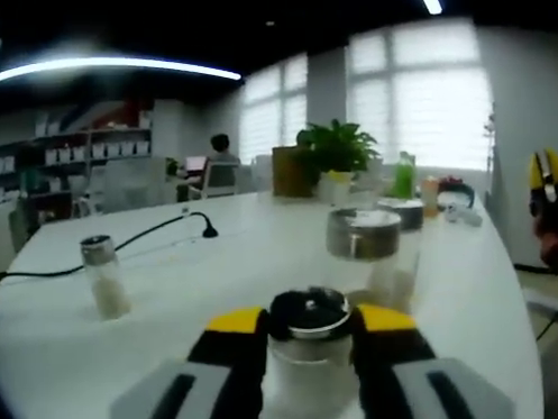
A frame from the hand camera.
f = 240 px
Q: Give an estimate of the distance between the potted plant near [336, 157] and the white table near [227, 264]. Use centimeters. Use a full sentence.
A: The vector from the potted plant near [336, 157] to the white table near [227, 264] has a length of 75.0 cm.
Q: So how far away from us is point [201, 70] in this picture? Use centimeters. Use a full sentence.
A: The estimated depth of point [201, 70] from the camera is 320.6 cm.
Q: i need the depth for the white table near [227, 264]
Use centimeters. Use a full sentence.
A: In this image, the depth of the white table near [227, 264] is roughly 38.0 cm.
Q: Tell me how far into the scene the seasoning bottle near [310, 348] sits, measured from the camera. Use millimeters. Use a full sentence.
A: Seen from the camera, the seasoning bottle near [310, 348] lies at a depth of 97 mm.
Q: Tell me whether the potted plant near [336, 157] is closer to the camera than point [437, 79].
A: yes
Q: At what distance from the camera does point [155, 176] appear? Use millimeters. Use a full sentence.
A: From the lens, point [155, 176] is about 1317 mm away.
